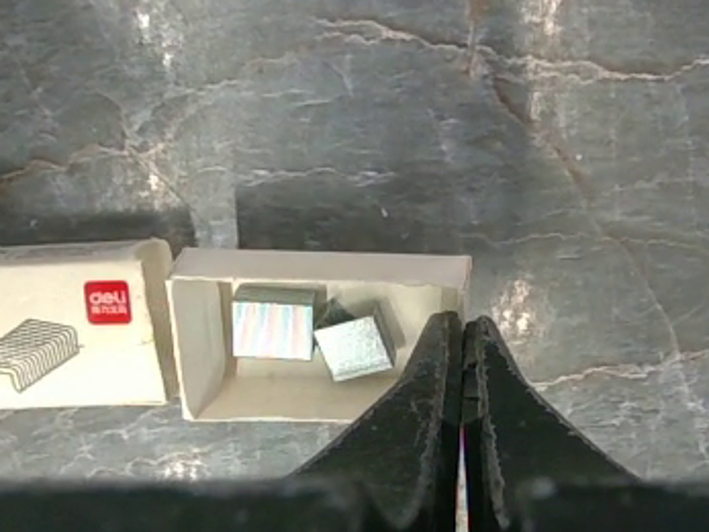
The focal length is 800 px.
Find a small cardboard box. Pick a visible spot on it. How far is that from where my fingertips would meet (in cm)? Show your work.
Where the fingertips would meet: pixel (461, 337), depth ≈ 14.9 cm
Small cardboard box: pixel (7, 326), depth ≈ 15.1 cm
Ahead = object depth − fingertip depth = 15.1 − 14.9 = 0.2 cm
Right of the fingertips ≈ -8.7 cm
Down from the fingertips ≈ -0.2 cm
Total distance = √(ahead² + right² + down²) = √(0.2² + (-8.7)² + (-0.2)²) = 8.7 cm
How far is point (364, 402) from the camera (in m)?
0.157
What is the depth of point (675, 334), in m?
0.179
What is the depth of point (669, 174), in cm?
16.5
